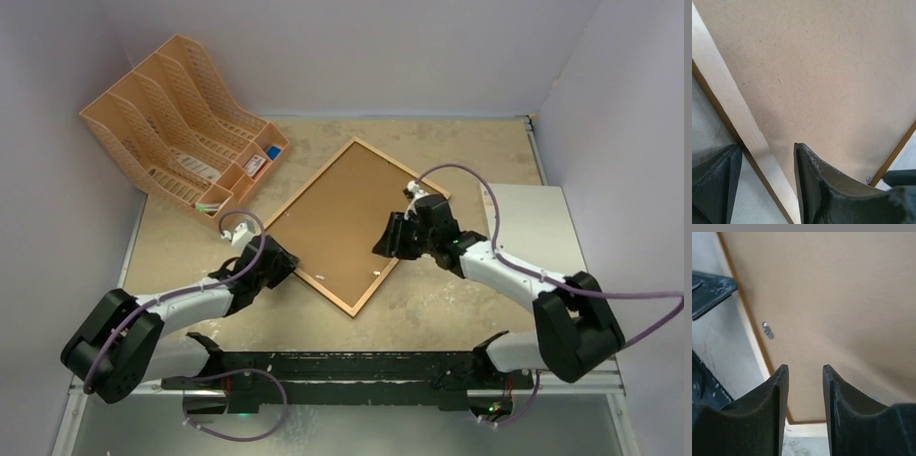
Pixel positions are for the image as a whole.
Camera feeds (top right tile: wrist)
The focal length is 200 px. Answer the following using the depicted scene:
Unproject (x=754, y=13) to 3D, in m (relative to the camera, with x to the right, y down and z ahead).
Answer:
(-0.032, -0.064, 0.126)

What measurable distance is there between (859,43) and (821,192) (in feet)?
0.607

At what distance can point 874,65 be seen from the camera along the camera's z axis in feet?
0.814

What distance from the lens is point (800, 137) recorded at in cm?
18.1

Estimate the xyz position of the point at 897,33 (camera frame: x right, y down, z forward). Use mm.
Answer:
(120, -102, 277)

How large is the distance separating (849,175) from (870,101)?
94 mm

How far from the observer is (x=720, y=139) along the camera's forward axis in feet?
0.446

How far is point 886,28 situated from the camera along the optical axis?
0.253 metres

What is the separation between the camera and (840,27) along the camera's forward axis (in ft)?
0.626

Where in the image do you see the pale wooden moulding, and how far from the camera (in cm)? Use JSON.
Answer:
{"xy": [716, 79], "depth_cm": 11.0}

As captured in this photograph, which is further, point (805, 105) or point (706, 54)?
point (805, 105)

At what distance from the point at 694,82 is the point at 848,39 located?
150mm

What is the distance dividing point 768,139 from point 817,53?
8.5 centimetres

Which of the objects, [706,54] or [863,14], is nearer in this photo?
[706,54]

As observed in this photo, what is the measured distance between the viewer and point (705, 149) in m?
0.129

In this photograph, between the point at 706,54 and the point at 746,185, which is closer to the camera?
the point at 706,54

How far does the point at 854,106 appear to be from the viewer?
23.4 cm

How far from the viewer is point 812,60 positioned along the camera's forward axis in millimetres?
172
